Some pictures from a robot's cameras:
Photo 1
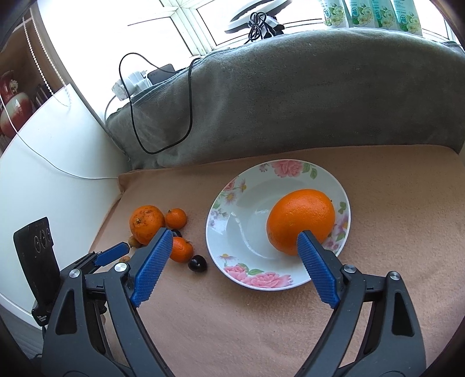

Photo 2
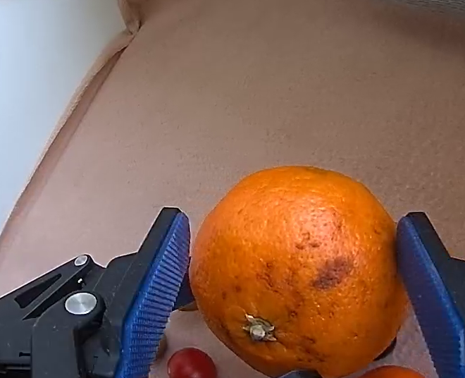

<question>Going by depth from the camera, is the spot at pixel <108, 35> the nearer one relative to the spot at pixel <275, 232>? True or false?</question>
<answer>false</answer>
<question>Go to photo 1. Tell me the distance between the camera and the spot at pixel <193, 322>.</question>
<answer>That's 6.7 inches.</answer>
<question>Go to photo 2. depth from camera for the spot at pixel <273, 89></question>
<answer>Its depth is about 10.0 inches.</answer>
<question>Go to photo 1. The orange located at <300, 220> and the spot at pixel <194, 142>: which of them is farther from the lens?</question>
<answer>The spot at pixel <194, 142> is farther.</answer>
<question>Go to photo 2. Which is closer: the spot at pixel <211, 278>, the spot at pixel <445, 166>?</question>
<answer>Pretty sure it's the spot at pixel <211, 278>.</answer>
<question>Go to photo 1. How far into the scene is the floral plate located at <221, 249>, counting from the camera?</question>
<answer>I'd say 8.2 inches.</answer>
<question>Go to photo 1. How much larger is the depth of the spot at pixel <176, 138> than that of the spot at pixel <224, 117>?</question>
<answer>Estimated 3.2 inches.</answer>
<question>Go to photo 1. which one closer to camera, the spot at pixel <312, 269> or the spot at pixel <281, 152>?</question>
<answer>Looks like the spot at pixel <312, 269>.</answer>
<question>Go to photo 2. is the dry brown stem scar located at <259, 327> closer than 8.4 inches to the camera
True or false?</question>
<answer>true</answer>
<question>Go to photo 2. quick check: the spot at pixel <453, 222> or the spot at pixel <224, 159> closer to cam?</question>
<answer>The nearer one is the spot at pixel <453, 222>.</answer>
